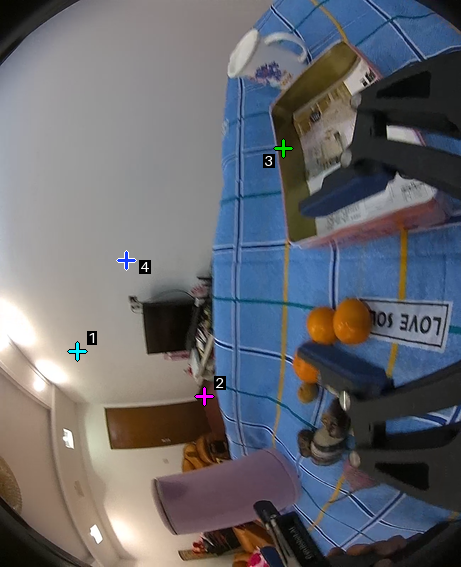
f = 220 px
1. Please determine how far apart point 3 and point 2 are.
My estimate is 4.42 m.
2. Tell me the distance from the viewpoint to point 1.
About 1.89 m.
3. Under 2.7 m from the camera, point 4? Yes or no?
yes
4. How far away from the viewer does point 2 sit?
About 3.82 m from the camera.
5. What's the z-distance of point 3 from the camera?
0.22 m from the camera.
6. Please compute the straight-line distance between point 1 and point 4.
My estimate is 1.54 m.
